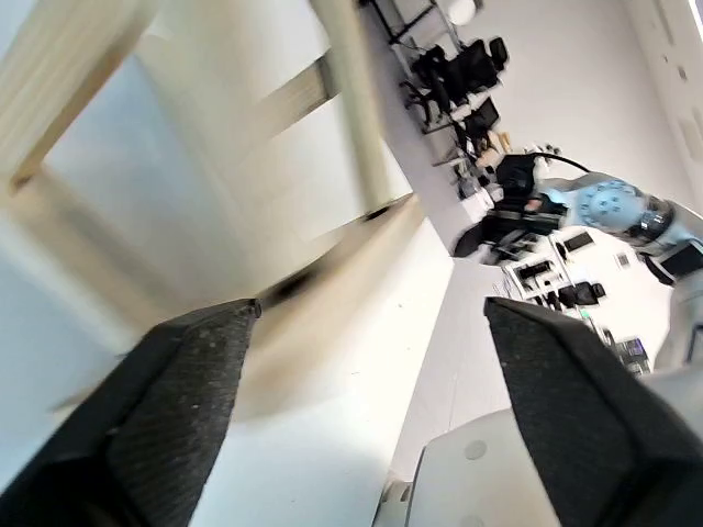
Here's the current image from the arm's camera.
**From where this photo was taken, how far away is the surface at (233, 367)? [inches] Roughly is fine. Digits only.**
3

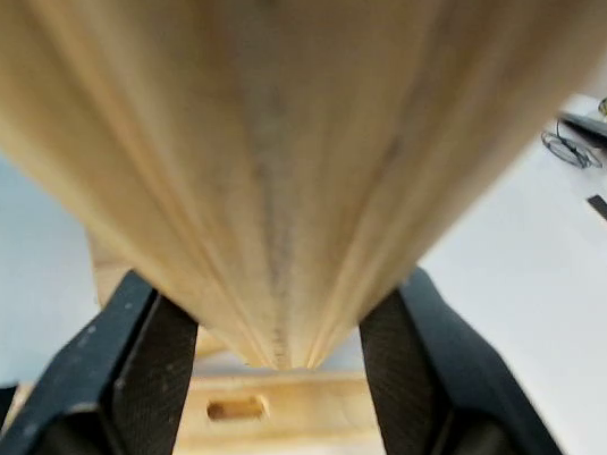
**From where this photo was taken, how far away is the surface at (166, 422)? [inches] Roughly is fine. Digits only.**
3

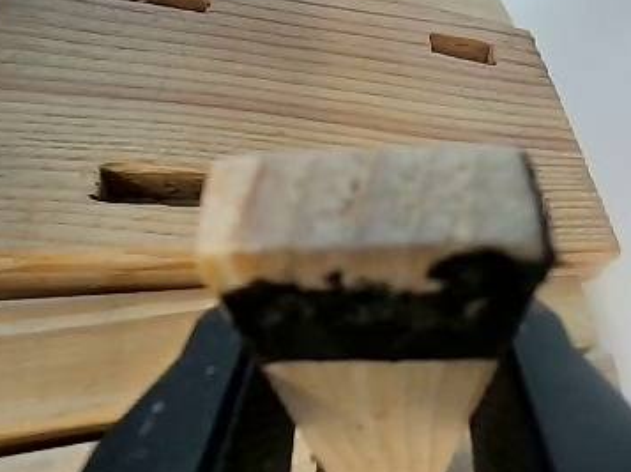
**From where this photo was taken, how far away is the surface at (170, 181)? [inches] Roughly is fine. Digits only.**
7

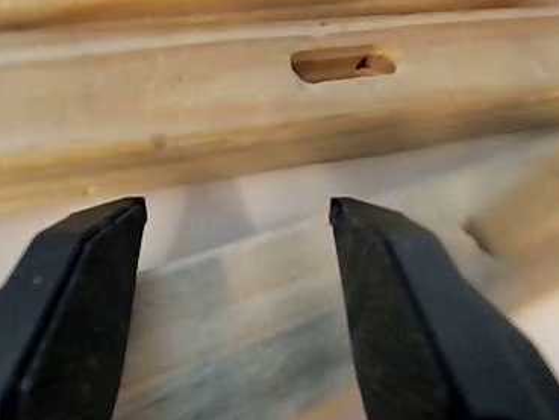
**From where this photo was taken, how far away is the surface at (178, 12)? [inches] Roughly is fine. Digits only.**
5

